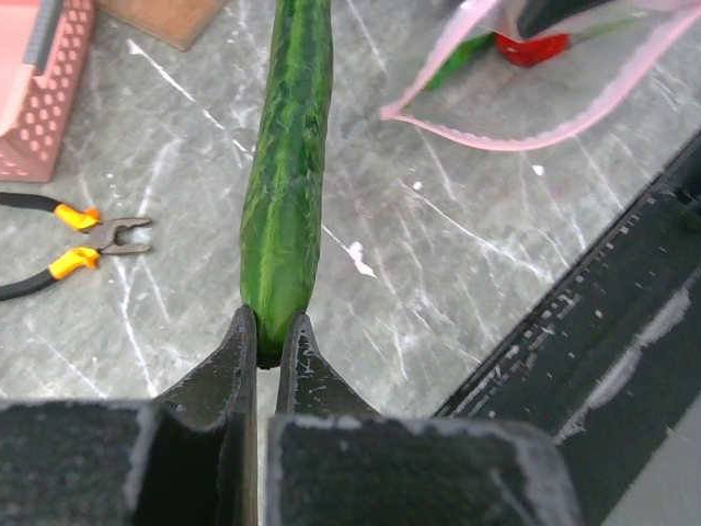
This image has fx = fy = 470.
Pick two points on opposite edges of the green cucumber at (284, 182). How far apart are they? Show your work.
Physical size ≈ 2.6 cm
Endpoints: (250, 180), (321, 185)
Size in the image = √((321 - 250)² + (185 - 180)²) = 71 px
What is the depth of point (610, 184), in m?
0.40
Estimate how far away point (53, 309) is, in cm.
37.1
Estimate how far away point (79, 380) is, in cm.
35.4
